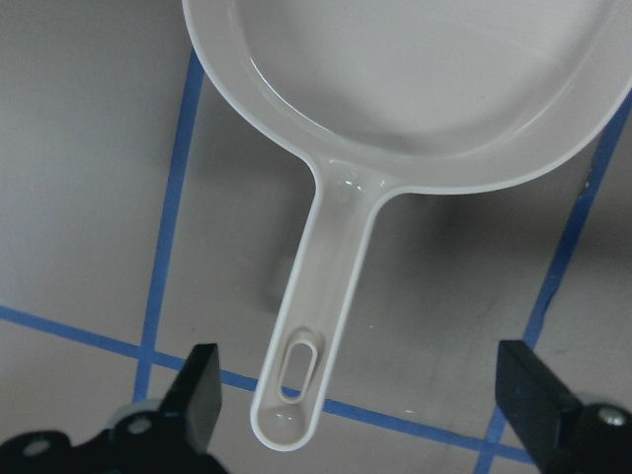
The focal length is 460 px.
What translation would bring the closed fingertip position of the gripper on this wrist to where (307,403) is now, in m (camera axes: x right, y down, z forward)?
(-0.019, 0.043, 0.065)

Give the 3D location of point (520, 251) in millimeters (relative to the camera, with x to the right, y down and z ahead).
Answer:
(121, 10, 284)

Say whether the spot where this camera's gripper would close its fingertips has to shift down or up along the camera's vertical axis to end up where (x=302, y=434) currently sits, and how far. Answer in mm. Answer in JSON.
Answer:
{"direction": "down", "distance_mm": 52}

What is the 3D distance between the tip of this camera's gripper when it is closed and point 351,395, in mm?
168

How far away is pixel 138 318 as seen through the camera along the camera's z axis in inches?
12.20

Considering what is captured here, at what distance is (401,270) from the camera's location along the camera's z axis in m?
0.29

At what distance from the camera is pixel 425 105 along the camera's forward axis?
0.27 m

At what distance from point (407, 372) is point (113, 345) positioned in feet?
0.66

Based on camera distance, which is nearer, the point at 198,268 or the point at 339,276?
the point at 339,276

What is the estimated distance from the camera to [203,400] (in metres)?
0.12

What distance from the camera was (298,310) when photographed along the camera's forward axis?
0.736ft

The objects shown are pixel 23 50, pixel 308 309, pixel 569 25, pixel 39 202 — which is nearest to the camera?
pixel 308 309

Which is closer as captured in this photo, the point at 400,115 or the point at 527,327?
the point at 400,115

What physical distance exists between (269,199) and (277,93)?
6.4cm

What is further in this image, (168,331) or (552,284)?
(168,331)

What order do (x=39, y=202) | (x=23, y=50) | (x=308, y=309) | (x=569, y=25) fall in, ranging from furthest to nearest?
(x=39, y=202)
(x=23, y=50)
(x=569, y=25)
(x=308, y=309)

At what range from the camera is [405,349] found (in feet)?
0.99

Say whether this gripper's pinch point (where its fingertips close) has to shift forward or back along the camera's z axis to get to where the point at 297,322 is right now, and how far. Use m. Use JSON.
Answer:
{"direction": "forward", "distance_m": 0.065}

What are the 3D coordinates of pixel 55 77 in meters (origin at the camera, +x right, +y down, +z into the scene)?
(-0.162, -0.096, 0.278)

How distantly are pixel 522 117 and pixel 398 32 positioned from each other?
85mm

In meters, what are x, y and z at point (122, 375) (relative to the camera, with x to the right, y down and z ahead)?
(-0.139, 0.097, 0.320)

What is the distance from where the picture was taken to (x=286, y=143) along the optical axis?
0.24m

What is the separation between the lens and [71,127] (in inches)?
11.19

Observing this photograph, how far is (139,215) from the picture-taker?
294mm

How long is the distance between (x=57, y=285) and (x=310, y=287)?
190mm

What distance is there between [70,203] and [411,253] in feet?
0.72

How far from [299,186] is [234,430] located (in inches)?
7.01
